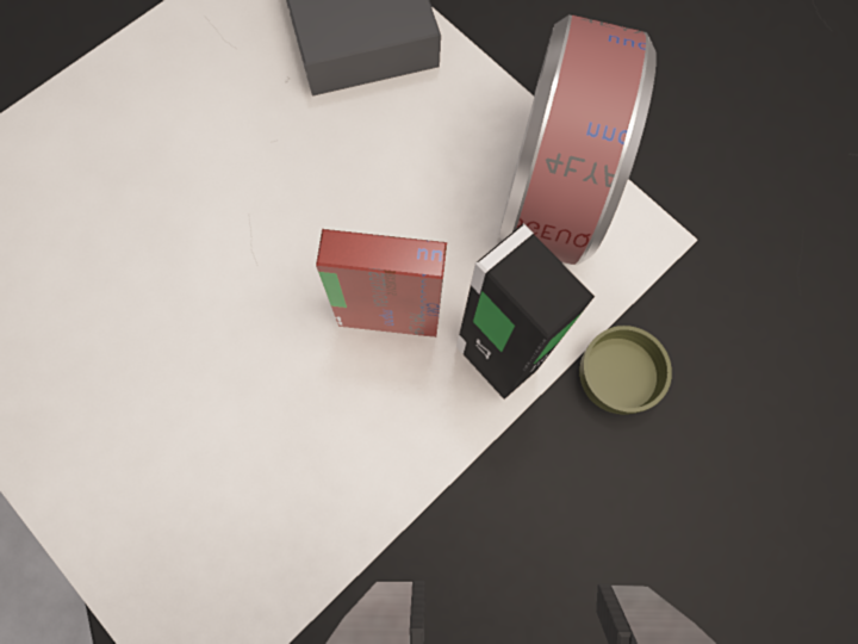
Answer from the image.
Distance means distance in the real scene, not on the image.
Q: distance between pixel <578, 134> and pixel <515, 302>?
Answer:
6.5 cm
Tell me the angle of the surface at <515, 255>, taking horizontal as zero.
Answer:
0 deg
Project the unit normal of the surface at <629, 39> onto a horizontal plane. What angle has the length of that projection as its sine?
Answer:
26 deg
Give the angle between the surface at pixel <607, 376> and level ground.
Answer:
0 deg
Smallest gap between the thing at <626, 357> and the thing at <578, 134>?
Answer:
2.8 cm
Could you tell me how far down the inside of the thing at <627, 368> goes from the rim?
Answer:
1.0 cm
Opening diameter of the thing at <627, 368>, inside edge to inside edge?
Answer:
3.0 cm
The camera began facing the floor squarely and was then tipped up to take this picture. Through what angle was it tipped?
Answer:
17 deg
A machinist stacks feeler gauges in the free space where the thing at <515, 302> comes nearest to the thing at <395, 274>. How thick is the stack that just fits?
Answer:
0.9 cm
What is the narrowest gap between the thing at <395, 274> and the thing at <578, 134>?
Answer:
2.7 cm
